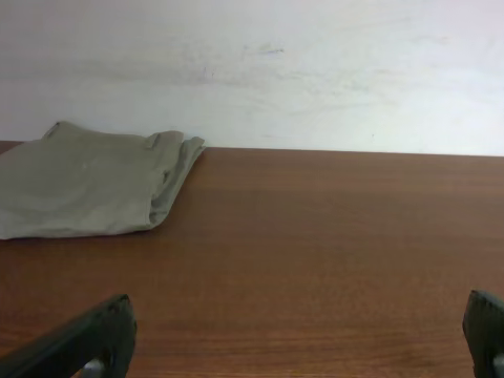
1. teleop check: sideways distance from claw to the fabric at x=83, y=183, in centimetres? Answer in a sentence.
With respect to the gripper tips, the lateral displacement of the fabric at x=83, y=183 is 28.6 centimetres left.
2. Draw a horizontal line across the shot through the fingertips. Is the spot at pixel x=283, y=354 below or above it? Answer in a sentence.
The spot at pixel x=283, y=354 appears below the fingertips in the shot.
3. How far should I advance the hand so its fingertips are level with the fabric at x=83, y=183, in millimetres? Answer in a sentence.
Counting only the direction the gripper points, the fabric at x=83, y=183 is ahead of the jaw tips by 327 millimetres.
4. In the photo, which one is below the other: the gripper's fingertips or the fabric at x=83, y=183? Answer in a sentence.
The gripper's fingertips appear below the fabric at x=83, y=183 in the photo.
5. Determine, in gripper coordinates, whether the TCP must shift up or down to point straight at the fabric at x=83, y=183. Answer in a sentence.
In the gripper's frame, pointing straight at the fabric at x=83, y=183 requires the gripper to move down.
